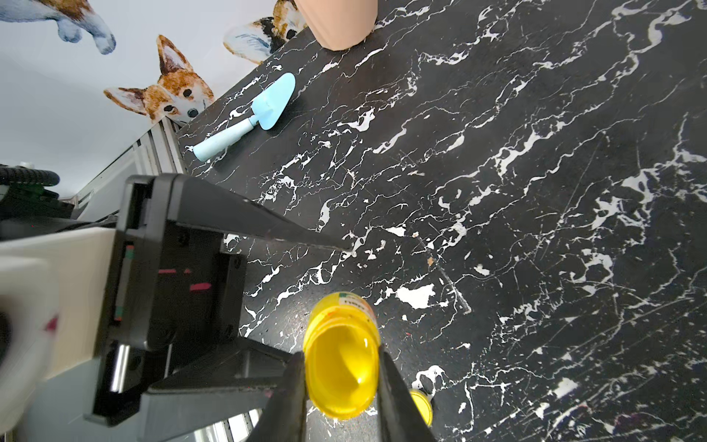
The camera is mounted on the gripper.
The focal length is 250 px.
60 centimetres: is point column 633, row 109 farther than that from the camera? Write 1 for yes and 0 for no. 0
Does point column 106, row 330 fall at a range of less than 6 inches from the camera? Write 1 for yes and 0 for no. 1
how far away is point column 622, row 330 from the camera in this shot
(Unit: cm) The depth is 21.9 centimetres.
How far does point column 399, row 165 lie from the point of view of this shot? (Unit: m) 0.321 metres, roughly.
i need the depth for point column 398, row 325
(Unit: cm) Somewhere near 27.4 centimetres.
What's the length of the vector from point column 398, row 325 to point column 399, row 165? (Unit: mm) Just about 182 millimetres.
